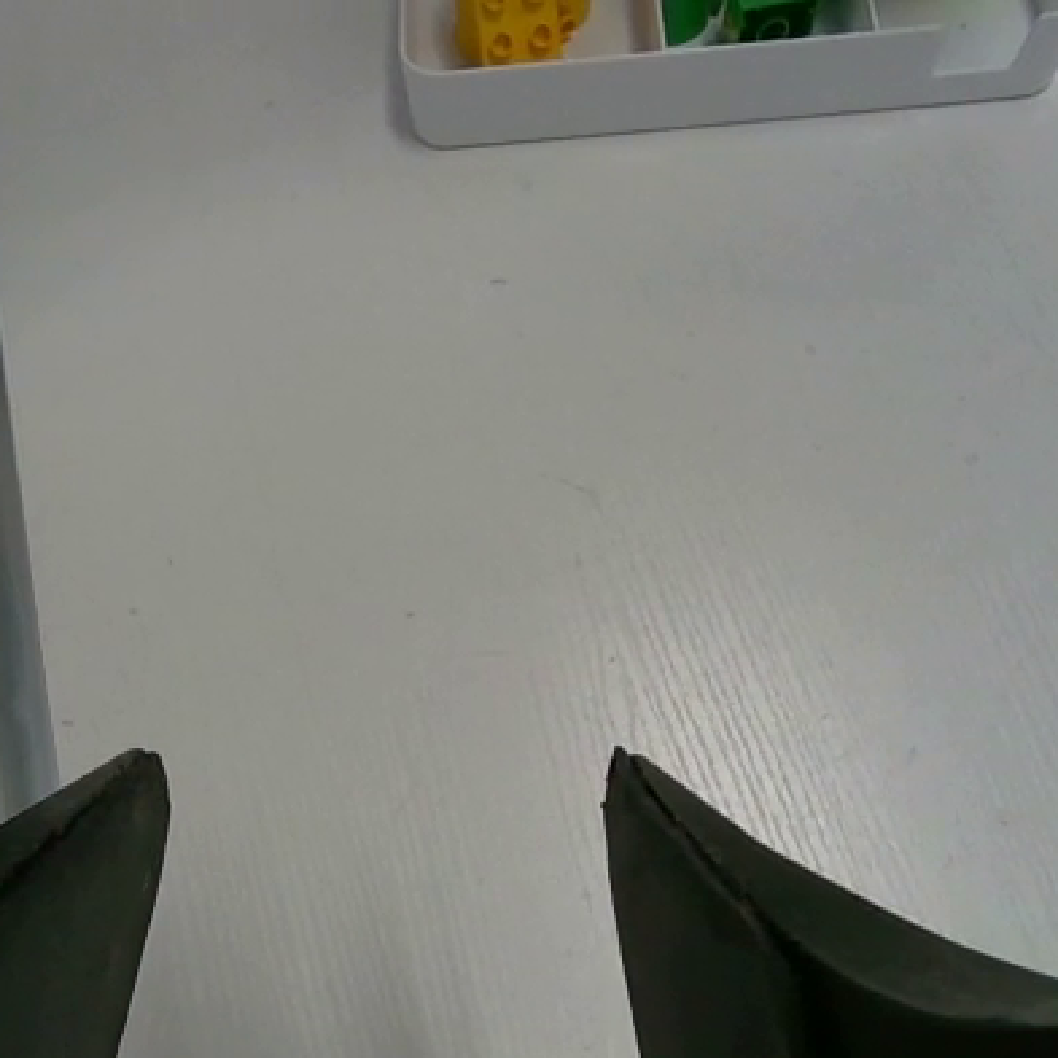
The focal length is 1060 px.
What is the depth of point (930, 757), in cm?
34.0
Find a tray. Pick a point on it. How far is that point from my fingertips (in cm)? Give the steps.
Where the fingertips would meet: pixel (384, 779), depth ≈ 14.9 cm
Tray: pixel (725, 95), depth ≈ 41.7 cm
Forward = object depth - fingertip depth = 41.7 - 14.9 = 26.8 cm
Right of the fingertips ≈ 12.5 cm
Down from the fingertips ≈ -24.3 cm
Total distance = sqrt(forward^2 + right^2 + down^2) = sqrt(26.8^2 + 12.5^2 + (-24.3)^2) = 38.3 cm
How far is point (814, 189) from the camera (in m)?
0.42
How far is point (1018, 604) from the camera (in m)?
0.35
